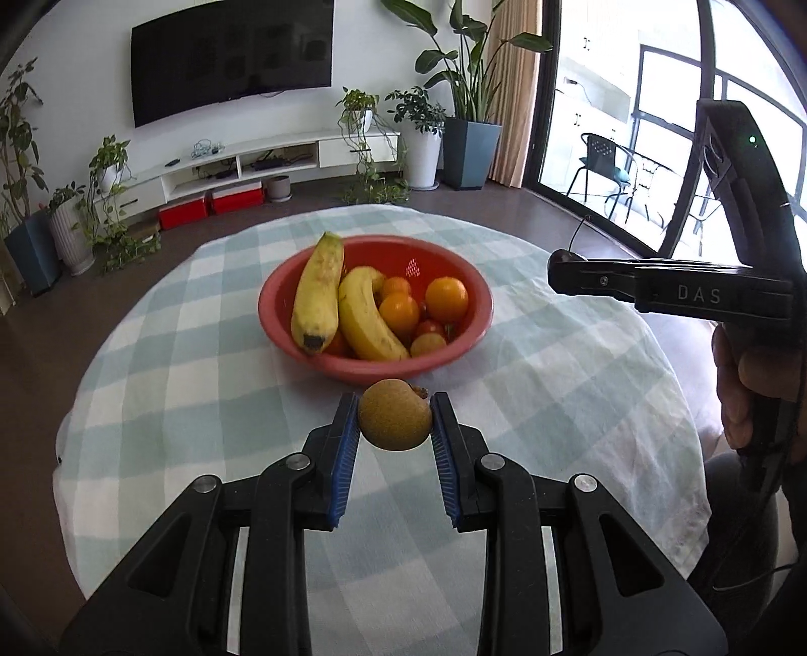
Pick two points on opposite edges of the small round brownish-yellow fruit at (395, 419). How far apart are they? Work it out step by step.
Real size ≈ 2.7 cm
Edge pixels: (395, 379), (395, 451)
Size in the image = 451 - 379 = 72 px
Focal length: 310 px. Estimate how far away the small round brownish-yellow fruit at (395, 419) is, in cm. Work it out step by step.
Depth = focal length * real size / size in the image = 310 * 2.7 / 72 = 11.6 cm
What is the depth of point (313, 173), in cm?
203.2
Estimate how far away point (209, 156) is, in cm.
144.3
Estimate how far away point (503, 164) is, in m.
2.26
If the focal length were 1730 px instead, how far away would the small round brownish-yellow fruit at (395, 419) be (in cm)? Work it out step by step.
Depth = focal length * real size / size in the image = 1730 * 2.7 / 72 = 64.9 cm
